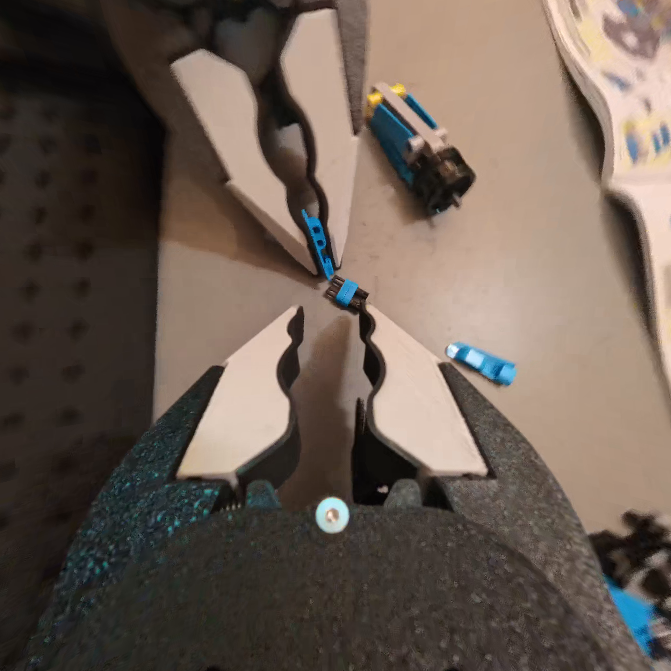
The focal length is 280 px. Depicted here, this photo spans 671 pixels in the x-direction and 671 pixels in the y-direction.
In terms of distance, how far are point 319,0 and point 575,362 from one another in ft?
0.708

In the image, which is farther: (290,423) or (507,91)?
(507,91)

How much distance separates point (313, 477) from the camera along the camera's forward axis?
0.151 metres

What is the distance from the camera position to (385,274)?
0.174m

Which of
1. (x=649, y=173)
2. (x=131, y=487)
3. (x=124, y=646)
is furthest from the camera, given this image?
(x=649, y=173)

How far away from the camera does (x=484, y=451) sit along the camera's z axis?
67 millimetres

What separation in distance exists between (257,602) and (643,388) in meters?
0.234

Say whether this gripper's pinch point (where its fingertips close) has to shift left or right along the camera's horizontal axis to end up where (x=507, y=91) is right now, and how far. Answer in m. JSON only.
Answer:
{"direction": "right", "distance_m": 0.125}

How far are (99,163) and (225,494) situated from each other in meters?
0.194

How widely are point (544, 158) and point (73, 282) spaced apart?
29.8 centimetres

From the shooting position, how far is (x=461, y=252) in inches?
7.06

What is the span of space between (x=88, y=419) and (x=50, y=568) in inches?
2.40

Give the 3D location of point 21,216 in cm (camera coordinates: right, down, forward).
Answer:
(-16.4, -6.2, 14.7)

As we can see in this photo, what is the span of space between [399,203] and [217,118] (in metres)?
0.113

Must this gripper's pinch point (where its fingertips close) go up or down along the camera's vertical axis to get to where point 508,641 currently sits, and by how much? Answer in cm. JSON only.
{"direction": "down", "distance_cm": 5.7}

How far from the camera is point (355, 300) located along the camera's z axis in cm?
16.6

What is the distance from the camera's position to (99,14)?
15.6 centimetres

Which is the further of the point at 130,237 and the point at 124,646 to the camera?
the point at 130,237

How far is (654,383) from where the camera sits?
0.557ft

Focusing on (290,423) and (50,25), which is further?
(50,25)

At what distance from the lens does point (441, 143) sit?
160 mm

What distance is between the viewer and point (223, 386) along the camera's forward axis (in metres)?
0.085

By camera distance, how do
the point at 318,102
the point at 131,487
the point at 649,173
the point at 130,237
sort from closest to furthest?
the point at 131,487 → the point at 318,102 → the point at 130,237 → the point at 649,173

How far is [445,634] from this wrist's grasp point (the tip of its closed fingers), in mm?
128

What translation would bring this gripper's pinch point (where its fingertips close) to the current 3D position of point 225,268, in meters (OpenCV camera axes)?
(-0.065, -0.025, 0.017)

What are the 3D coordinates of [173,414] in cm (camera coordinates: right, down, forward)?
(-4.4, 2.1, 7.6)

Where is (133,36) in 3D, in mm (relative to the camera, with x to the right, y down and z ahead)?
(-70, -104, 98)
